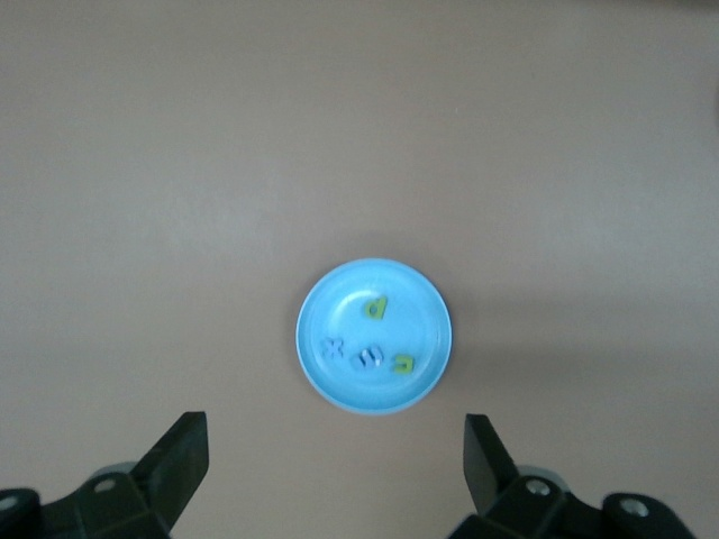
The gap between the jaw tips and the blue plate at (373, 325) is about 0.41 metres.
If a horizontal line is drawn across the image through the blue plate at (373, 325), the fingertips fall below it.
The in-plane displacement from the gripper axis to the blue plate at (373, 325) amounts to 0.02 metres right and 0.04 metres down.
